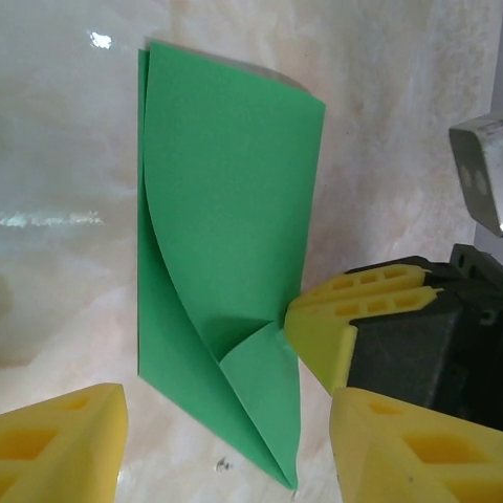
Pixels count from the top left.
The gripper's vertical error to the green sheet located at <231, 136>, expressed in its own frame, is 4.5 centimetres up.
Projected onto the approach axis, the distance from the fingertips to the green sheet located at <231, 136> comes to 8.3 centimetres.
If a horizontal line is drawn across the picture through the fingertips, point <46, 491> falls below it.
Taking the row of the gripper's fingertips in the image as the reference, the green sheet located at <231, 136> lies above it.
